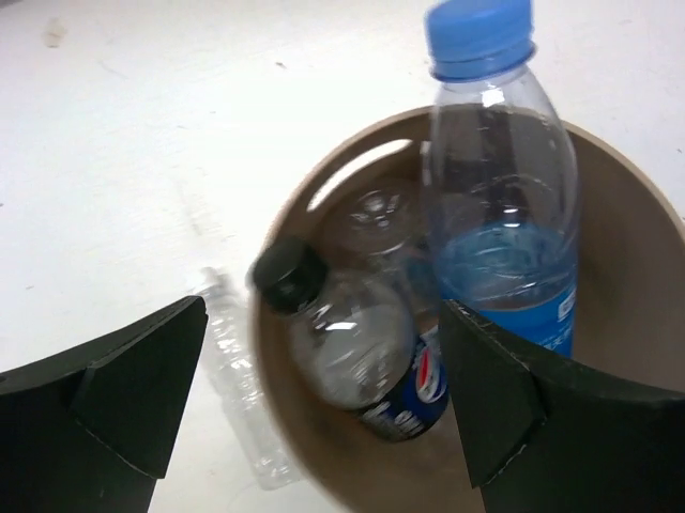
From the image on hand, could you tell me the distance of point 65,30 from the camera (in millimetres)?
471

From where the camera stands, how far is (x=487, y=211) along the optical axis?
6.31 inches

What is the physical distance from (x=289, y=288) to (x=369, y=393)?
59 mm

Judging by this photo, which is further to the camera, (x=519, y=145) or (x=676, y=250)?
(x=676, y=250)

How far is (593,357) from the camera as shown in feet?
0.74

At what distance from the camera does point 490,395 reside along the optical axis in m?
0.10

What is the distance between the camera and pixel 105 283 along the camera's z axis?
0.45m

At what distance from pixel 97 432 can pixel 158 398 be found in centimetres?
2.8

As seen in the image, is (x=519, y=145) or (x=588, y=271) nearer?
(x=519, y=145)

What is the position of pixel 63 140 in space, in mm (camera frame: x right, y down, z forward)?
(-302, -134, 464)

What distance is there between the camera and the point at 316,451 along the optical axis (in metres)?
0.19

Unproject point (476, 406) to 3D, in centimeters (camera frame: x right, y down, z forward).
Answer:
(3.7, 3.8, 10.9)

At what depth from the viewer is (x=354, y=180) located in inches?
8.59

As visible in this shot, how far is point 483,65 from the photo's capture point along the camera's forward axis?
13.3 cm

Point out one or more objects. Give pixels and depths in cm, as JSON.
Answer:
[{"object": "dark-labelled bottle", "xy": [364, 342], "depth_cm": 18.4}]

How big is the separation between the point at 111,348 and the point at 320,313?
0.10m

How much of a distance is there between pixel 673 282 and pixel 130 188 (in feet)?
1.53

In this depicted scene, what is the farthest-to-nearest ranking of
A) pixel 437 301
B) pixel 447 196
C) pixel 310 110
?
pixel 310 110 → pixel 437 301 → pixel 447 196
